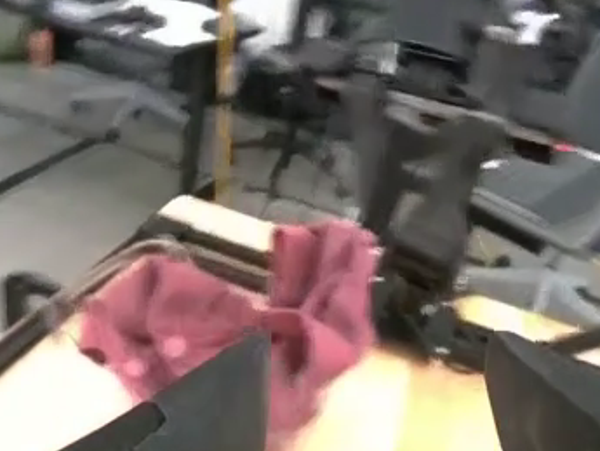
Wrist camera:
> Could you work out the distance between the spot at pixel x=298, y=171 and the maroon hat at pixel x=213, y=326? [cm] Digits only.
280.5
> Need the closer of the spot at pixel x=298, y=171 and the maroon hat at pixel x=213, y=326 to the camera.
maroon hat at pixel x=213, y=326
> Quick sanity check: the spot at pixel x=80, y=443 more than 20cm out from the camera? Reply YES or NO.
NO
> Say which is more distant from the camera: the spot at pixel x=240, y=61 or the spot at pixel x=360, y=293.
spot at pixel x=240, y=61
